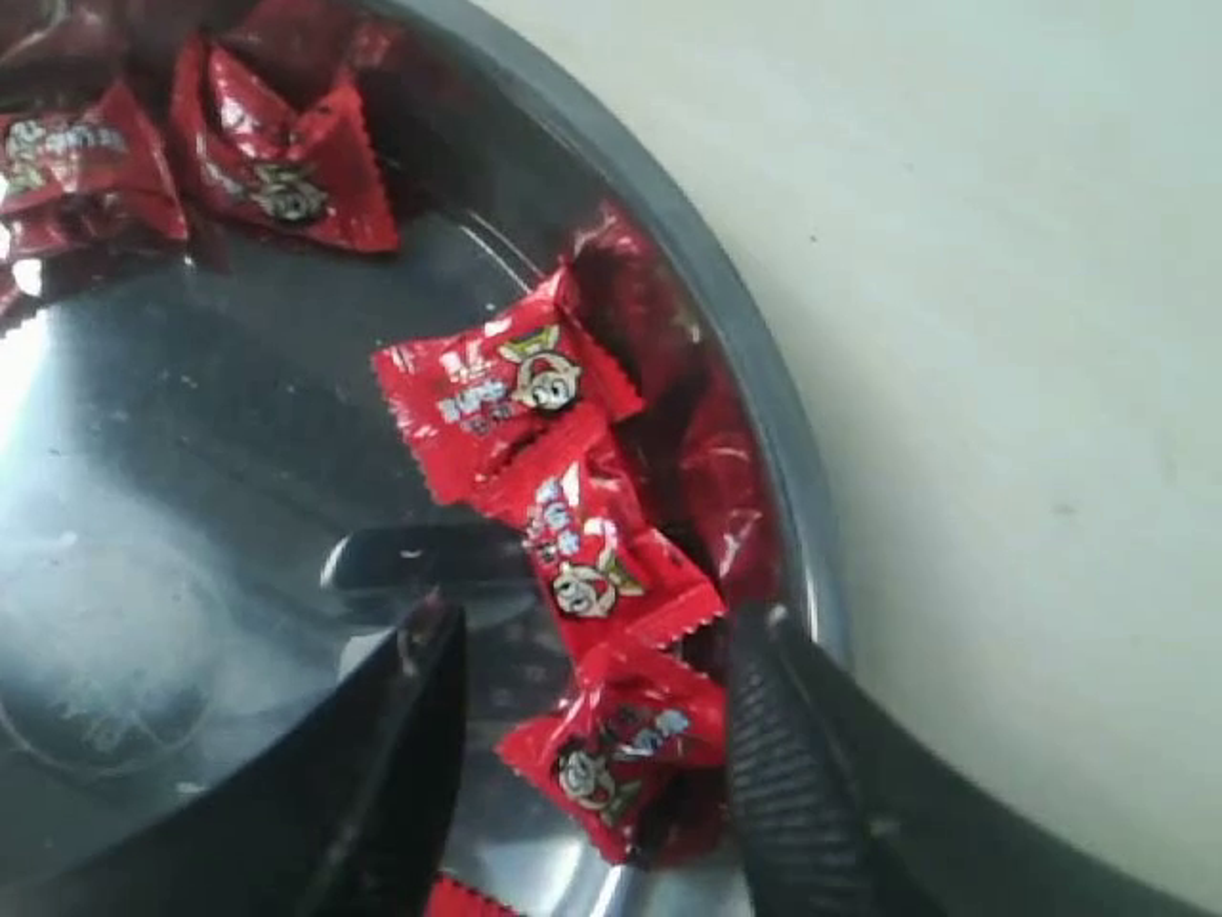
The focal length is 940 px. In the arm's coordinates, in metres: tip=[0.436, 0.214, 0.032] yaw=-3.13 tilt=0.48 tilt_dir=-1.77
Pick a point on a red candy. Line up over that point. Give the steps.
Red candy: at (621, 747)
Going straight down, the gripper lands at: (579, 635)
Offset right in the picture ≈ 0.007 m
Offset up in the picture ≈ -0.017 m
Picture right, in the arm's axes = (cos(yaw), sin(yaw)) = (cos(-3.13), sin(-3.13)) = (-1.000, -0.012)
Picture up, in the arm's axes = (-sin(yaw), cos(yaw)) = (0.012, -1.000)
Move = offset right × picture right + offset up × picture up = 0.007 × (-1.000, -0.012) + (-0.017) × (0.012, -1.000) = (-0.007, 0.017) m
Target = tip + move = (0.436, 0.214) + (-0.007, 0.017) = (0.429, 0.231) m
Length of the move = √((-0.007)² + 0.017²) = 0.018 m
Already lined up (within 0.02 m)? 0.018 < 0.02, so yes
